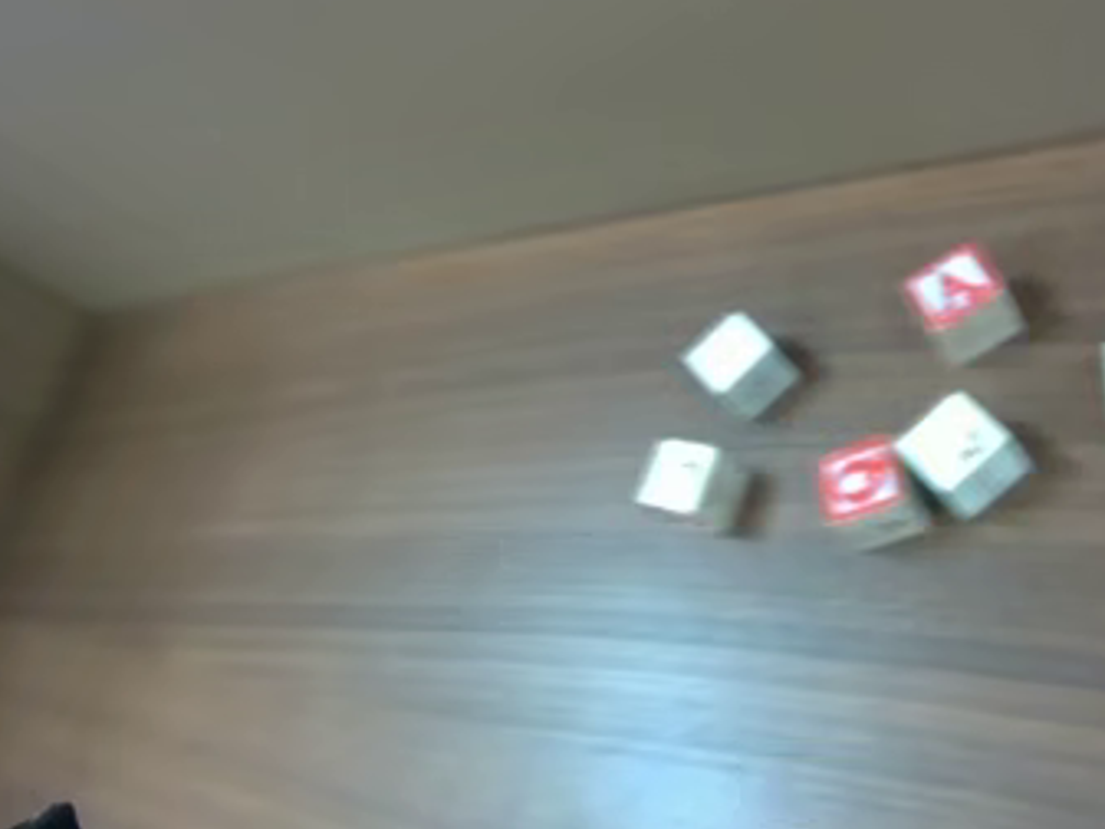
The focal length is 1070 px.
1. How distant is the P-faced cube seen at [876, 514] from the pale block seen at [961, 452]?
3.9 centimeters
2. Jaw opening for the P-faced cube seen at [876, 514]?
3.4 centimeters
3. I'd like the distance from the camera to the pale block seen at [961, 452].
39.1 centimeters
